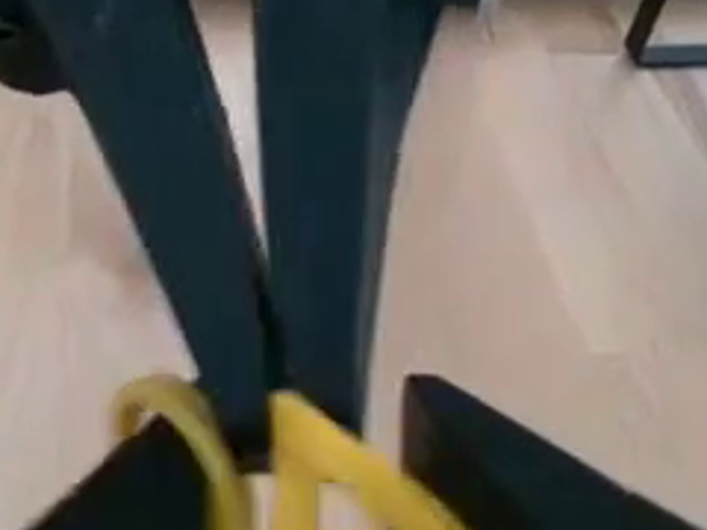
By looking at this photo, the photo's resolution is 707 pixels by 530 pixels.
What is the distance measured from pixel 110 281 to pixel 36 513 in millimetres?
97

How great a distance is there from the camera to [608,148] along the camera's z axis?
0.447 meters

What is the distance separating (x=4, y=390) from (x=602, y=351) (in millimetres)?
213

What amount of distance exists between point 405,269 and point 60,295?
0.131m

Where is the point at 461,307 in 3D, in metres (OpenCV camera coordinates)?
(0.039, 0.016, 0.367)

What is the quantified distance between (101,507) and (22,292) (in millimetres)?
291

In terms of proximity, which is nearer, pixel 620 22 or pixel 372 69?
pixel 372 69

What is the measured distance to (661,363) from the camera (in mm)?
363

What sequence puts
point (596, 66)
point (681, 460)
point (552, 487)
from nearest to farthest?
point (552, 487), point (681, 460), point (596, 66)

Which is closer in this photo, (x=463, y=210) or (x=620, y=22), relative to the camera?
(x=463, y=210)

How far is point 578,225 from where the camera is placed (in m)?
0.408

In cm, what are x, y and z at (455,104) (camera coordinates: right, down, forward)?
(4.6, -7.5, 45.5)

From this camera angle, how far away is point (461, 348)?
353 millimetres

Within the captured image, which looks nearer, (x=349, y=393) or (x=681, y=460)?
(x=349, y=393)

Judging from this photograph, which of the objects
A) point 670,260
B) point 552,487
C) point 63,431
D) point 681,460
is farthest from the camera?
point 670,260

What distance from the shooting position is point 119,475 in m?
0.075

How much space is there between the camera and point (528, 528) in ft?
0.244

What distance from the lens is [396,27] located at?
9.2 centimetres

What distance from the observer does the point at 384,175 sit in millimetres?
91

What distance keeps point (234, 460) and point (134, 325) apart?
0.865 feet

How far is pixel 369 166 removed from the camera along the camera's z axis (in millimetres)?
87

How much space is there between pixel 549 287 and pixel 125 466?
31.8 cm

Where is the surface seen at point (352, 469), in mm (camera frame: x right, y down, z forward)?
(0, 18, 83)
